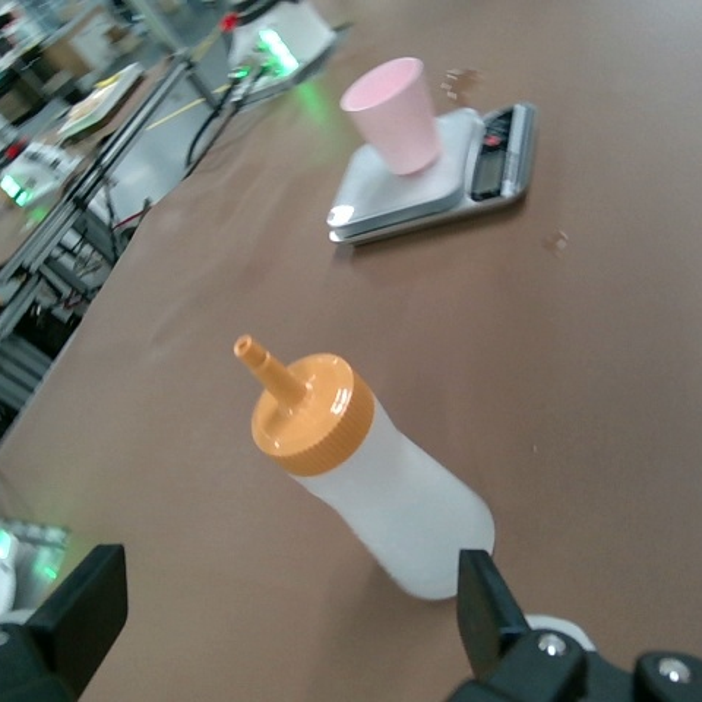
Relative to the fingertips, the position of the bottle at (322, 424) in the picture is higher.
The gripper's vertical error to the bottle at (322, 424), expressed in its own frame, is 3cm up.
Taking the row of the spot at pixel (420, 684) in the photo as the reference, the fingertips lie above it.
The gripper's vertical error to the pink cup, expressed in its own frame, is 24cm up.
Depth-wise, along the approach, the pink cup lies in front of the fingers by 35cm.
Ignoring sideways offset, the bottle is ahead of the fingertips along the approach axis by 6cm.
